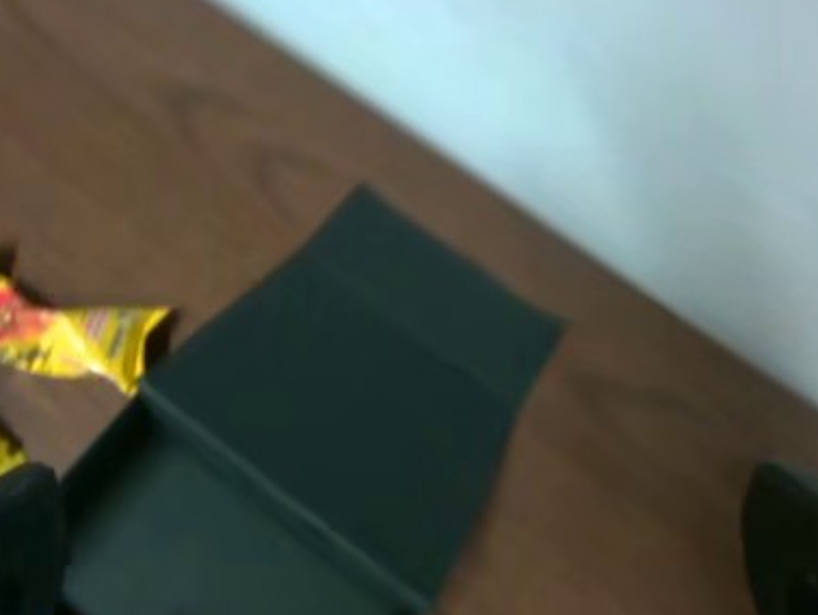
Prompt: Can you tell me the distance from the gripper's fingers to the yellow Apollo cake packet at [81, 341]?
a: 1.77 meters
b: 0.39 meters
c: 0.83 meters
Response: b: 0.39 meters

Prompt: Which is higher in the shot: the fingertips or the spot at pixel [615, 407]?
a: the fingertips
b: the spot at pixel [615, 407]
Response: b: the spot at pixel [615, 407]

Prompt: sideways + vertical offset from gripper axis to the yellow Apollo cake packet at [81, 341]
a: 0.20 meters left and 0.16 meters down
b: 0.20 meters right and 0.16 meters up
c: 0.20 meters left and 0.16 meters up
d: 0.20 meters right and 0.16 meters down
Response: a: 0.20 meters left and 0.16 meters down

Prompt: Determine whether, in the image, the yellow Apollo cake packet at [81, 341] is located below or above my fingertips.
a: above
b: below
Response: a: above

